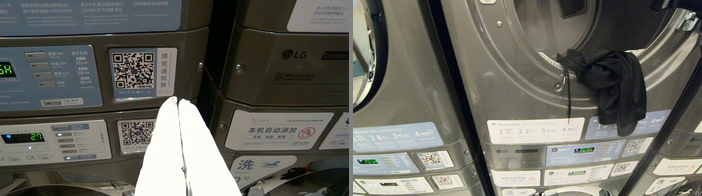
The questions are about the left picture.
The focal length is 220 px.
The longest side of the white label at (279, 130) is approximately 19.5 cm.
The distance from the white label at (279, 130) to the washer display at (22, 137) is 49.1 cm.
